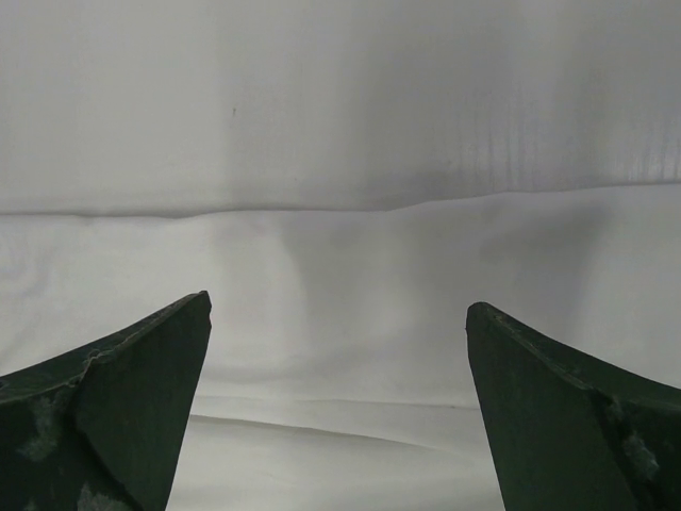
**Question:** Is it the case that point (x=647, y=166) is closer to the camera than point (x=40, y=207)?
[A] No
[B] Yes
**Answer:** [B]

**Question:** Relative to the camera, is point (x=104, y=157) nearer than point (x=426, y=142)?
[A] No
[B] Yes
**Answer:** [A]

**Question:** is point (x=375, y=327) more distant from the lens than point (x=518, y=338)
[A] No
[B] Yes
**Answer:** [B]

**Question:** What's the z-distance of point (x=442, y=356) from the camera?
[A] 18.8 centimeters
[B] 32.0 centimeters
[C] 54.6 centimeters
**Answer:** [A]

